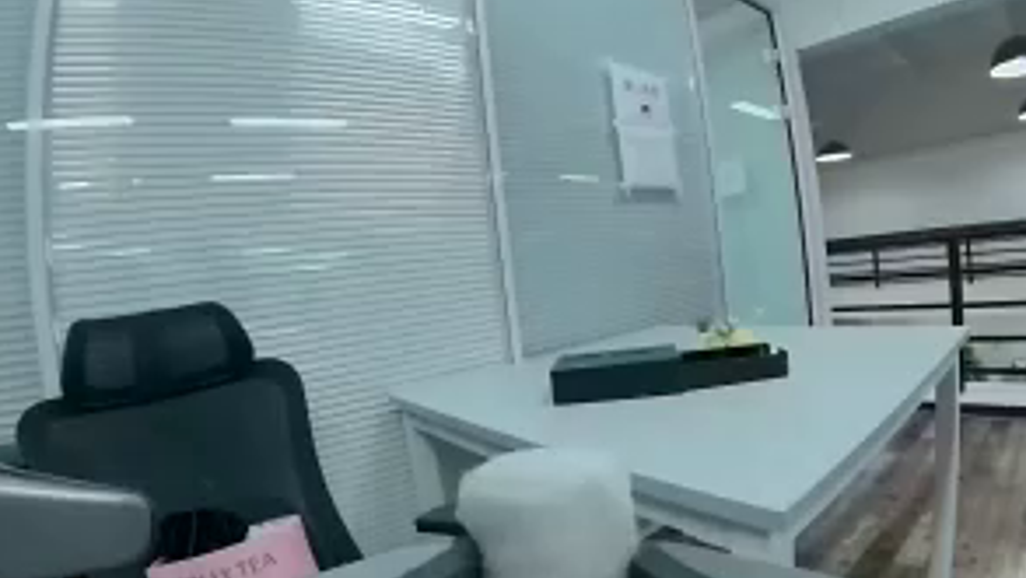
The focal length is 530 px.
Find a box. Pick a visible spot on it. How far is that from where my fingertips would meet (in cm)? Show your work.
Where the fingertips would meet: at (517, 529), depth ≈ 10.7 cm
Box: at (667, 366), depth ≈ 95.4 cm
Ahead = object depth − fingertip depth = 95.4 − 10.7 = 84.7 cm
Right of the fingertips ≈ 22.2 cm
Down from the fingertips ≈ 10.4 cm
Distance = √(ahead² + right² + down²) = √(84.7² + 22.2² + 10.4²) = 88.2 cm
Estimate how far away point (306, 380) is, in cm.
116.6
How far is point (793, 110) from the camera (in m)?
2.846
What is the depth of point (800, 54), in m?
2.923
